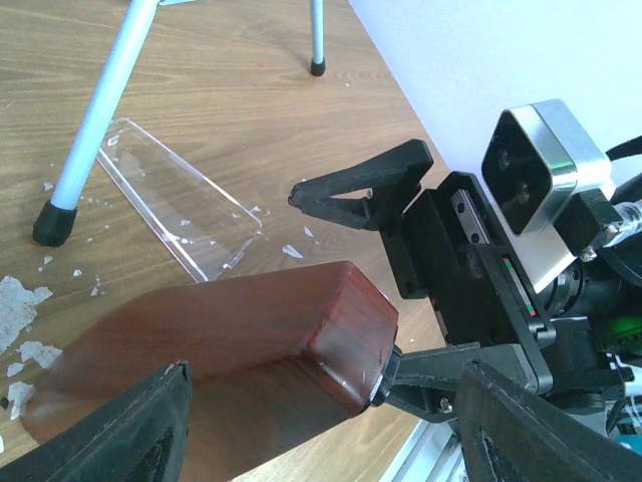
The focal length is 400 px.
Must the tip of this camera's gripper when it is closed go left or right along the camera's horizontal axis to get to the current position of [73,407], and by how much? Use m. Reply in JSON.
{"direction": "left", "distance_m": 0.103}

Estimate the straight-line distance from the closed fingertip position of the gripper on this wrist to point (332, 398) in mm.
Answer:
14

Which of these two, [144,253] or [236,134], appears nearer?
[144,253]

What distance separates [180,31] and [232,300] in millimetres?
350

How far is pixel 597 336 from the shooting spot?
0.259m

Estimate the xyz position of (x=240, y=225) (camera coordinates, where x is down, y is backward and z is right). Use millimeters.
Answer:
(-17, -345, -69)

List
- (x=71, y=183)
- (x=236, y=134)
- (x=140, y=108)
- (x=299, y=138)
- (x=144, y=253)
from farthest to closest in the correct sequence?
(x=299, y=138) → (x=236, y=134) → (x=140, y=108) → (x=144, y=253) → (x=71, y=183)

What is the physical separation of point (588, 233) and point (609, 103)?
550 mm

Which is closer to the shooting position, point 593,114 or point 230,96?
point 230,96

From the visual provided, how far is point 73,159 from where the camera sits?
226mm

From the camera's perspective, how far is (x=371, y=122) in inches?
22.33

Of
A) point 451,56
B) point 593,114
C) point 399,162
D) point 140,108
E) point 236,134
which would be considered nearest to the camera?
point 399,162

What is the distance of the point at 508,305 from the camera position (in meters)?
0.173

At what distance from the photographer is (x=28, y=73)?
0.279m

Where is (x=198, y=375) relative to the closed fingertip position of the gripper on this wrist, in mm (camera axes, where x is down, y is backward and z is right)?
(6, -26, -38)

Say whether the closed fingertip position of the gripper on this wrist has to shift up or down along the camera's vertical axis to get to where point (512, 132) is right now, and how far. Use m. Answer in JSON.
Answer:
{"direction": "up", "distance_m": 0.079}

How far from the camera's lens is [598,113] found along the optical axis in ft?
1.849

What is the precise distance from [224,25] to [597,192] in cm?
43.2

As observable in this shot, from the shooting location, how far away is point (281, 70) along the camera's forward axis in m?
0.478

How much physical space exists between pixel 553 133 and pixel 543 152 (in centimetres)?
1.0

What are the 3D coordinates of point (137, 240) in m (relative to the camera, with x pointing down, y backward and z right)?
(-0.003, -0.283, -0.131)

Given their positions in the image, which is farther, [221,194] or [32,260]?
[221,194]

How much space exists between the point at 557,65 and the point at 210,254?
0.579m

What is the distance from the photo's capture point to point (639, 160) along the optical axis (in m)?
0.545

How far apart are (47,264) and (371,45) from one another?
621 mm

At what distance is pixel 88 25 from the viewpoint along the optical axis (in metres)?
0.327

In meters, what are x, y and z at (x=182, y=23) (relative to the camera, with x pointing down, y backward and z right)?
(-0.227, -0.400, -0.141)
